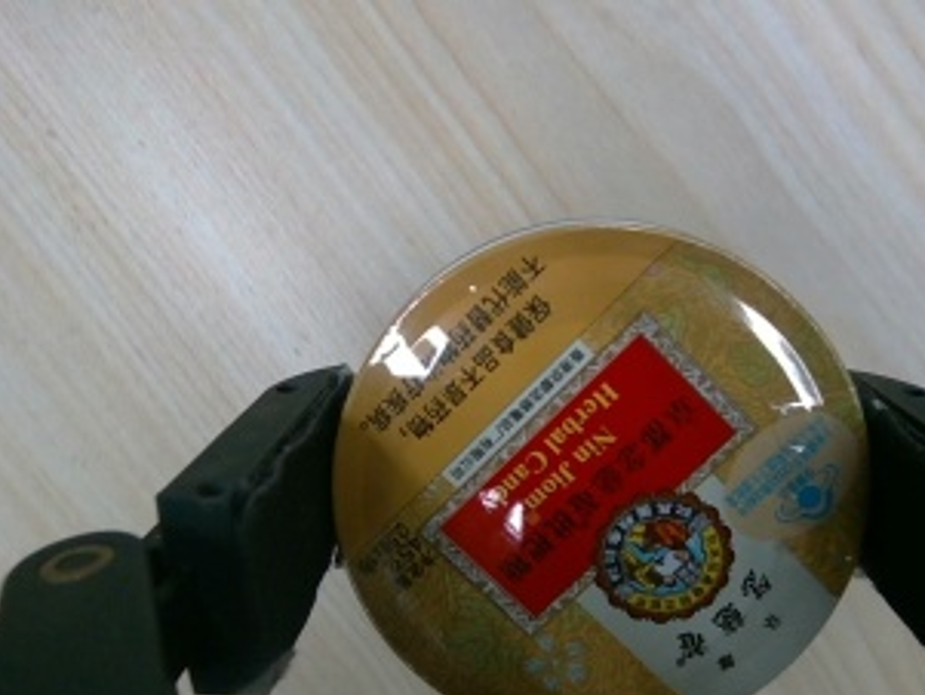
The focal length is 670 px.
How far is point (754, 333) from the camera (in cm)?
7.6
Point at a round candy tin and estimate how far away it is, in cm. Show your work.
Pixel: (600, 453)
Endpoints: (336, 479), (862, 479)
Size in the image = 862 - 336 = 526 px
True size ≈ 6.3 cm
Depth = focal length × true size / size in the image = 670 × 6.3 / 526 = 8.0 cm
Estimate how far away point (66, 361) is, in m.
0.137
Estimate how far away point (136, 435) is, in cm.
13.9
